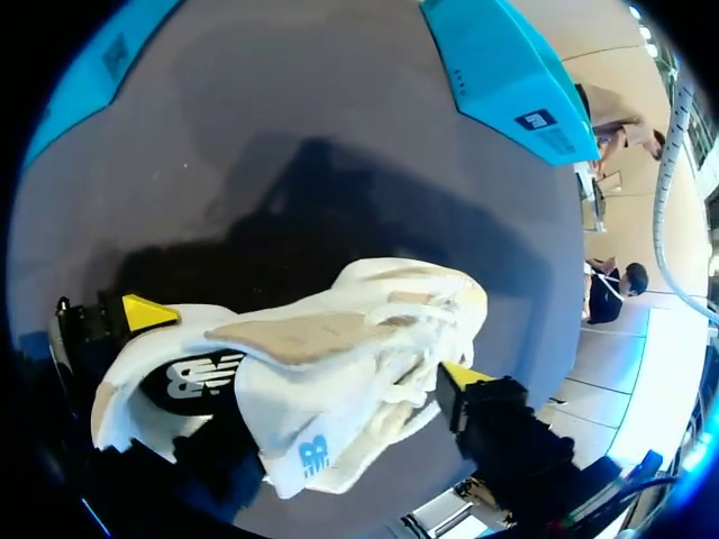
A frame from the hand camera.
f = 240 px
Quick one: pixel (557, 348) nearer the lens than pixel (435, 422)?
no

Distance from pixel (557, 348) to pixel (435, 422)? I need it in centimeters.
approx. 46.6 centimetres

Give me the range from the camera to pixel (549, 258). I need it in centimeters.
approx. 38.7 centimetres

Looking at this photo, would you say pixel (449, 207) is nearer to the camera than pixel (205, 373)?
no

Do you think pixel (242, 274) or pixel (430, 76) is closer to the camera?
pixel (242, 274)

